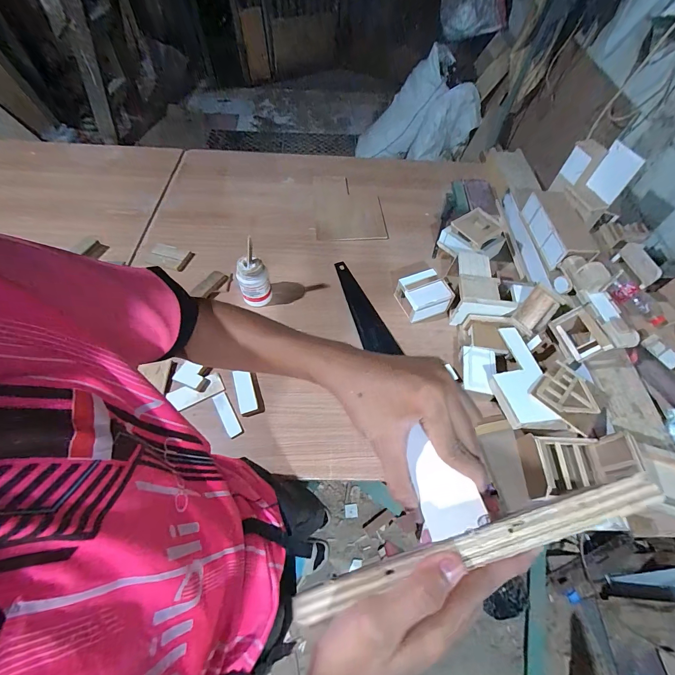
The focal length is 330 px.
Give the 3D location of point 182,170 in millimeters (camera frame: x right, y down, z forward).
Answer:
(-592, -646, 1271)

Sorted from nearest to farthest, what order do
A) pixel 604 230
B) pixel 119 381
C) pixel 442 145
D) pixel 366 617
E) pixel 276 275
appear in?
1. pixel 366 617
2. pixel 119 381
3. pixel 276 275
4. pixel 604 230
5. pixel 442 145

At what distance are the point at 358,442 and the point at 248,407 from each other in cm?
26.1

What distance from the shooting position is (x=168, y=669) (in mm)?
259

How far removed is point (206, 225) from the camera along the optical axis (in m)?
1.11

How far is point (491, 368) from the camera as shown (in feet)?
2.55

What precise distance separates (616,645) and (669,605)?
0.729 feet

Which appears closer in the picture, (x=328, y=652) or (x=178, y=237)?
(x=328, y=652)

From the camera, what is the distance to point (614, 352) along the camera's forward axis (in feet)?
2.58

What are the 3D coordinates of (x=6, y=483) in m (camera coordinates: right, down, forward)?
(-0.165, 0.073, 0.170)

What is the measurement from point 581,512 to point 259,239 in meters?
1.04

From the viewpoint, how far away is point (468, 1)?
1971 millimetres

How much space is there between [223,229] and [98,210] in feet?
1.69

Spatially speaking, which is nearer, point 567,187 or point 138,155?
point 567,187

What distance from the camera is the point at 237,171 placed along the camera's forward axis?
1281 mm

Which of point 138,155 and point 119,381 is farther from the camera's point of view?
point 138,155

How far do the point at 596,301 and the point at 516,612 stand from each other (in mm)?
1118

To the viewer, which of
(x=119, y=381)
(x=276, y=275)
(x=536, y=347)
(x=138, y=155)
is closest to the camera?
(x=119, y=381)

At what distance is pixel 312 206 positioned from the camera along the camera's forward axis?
1.16 m

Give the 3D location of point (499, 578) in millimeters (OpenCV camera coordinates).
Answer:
(106, 156, 212)

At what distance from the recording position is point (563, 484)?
67.0 cm

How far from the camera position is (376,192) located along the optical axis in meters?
1.21

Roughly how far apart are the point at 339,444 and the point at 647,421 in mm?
680
